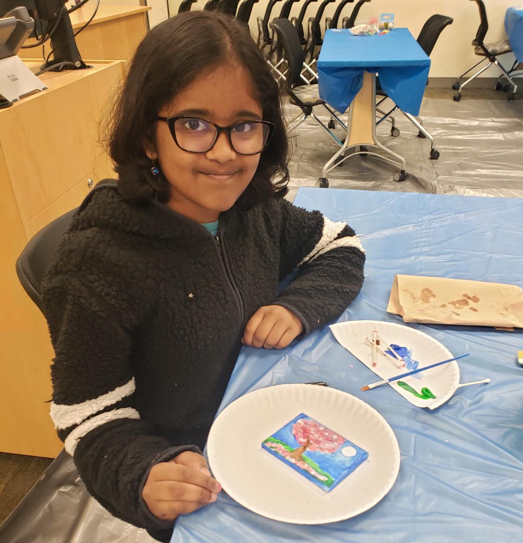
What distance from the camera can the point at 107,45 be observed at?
2.63 meters

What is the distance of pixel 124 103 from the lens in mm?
778

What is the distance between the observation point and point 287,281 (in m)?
1.10

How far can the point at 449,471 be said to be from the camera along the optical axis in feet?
2.01

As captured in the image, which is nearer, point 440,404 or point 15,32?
point 440,404

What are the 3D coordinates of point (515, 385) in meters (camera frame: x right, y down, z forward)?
(0.38, 0.17, 0.74)

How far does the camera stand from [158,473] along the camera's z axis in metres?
0.60

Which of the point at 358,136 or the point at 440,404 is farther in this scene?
the point at 358,136

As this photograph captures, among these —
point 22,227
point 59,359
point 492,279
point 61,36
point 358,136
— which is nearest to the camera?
point 59,359

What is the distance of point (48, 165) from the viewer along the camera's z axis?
51.6 inches

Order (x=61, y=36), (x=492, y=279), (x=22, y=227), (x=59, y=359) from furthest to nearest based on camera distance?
(x=61, y=36), (x=22, y=227), (x=492, y=279), (x=59, y=359)

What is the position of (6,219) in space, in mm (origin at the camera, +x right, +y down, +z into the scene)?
(-605, -124, 1181)

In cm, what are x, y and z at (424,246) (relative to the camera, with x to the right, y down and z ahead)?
(37, -6, 113)

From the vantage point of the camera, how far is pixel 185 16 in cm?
76

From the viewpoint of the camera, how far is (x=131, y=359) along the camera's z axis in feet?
2.70

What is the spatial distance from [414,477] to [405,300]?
39 cm

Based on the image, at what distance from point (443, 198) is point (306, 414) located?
2.91ft

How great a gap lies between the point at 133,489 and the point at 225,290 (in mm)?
354

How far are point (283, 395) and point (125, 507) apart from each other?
25cm

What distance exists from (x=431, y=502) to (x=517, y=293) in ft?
1.65

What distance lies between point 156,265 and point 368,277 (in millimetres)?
462

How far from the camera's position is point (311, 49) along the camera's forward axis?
4.98 m

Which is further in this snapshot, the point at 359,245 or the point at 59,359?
the point at 359,245
